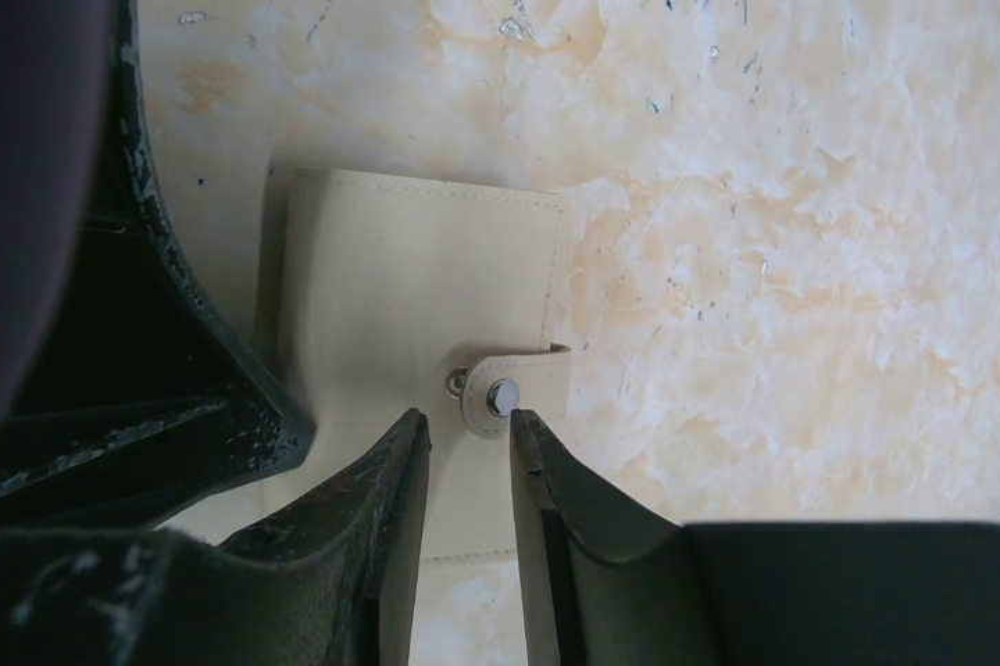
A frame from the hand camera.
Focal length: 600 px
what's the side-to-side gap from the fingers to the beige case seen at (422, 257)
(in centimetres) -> Left by 1 centimeter.
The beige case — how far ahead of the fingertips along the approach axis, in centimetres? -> 3 centimeters.
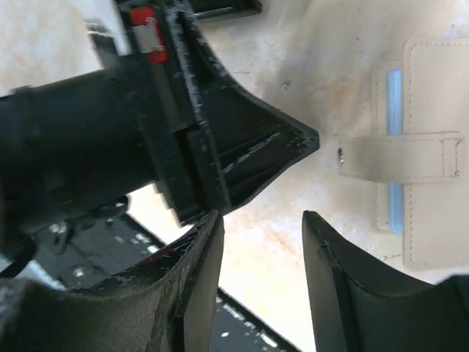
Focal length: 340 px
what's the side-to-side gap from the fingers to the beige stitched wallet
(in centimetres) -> Right by 9 centimeters.
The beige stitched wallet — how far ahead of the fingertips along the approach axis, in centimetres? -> 2 centimeters.
